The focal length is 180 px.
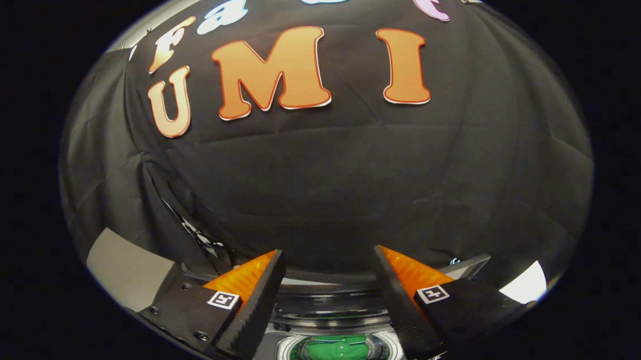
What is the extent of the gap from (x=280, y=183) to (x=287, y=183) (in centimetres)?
2.7

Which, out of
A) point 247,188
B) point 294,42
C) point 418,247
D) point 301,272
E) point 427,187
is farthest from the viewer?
point 301,272

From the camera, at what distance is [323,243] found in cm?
85.2

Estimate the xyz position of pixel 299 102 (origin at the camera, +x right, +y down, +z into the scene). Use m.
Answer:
(-0.065, -0.272, 0.519)

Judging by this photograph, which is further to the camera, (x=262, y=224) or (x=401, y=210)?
(x=262, y=224)

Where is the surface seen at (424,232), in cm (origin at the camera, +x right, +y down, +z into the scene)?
(50.4, 29.2, 76.3)

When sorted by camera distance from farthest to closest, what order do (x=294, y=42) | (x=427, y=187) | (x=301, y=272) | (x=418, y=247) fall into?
(x=301, y=272) > (x=418, y=247) > (x=427, y=187) > (x=294, y=42)

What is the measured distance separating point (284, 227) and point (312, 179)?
0.343 metres

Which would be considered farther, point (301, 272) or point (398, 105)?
point (301, 272)

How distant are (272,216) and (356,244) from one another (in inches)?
16.48

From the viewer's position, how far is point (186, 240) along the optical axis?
88.5cm

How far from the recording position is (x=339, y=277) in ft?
3.274

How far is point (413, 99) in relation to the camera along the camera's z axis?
47.7cm

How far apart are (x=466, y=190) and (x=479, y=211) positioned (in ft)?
0.592

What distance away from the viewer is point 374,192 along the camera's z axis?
0.662 metres

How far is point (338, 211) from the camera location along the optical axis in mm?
726

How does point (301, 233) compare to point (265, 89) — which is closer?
point (265, 89)

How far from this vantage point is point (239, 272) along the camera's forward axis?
10.4 cm

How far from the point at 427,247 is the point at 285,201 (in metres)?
0.801

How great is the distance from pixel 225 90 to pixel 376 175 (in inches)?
24.87

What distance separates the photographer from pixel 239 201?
787mm

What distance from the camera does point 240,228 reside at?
931 mm

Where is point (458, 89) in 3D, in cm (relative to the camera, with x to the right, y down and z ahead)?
(47.3, -35.9, 42.6)
